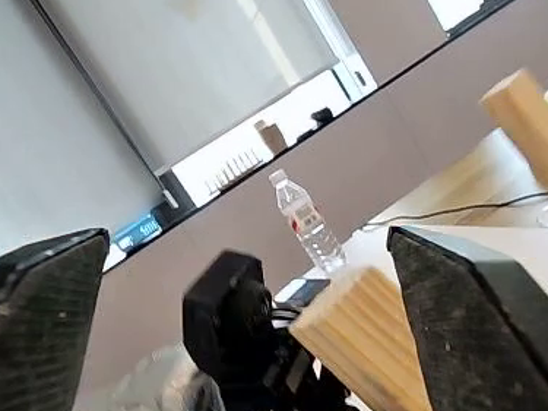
Pixel (317,350) further away than pixel (538,297)? True or false? true
Depth to pixel (418,281), please. Tell me briefly. 8.9 cm.
How much farther from the viewer is pixel (314,356) than pixel (477,287)? Tell me briefly. Depth difference is 13.1 cm.
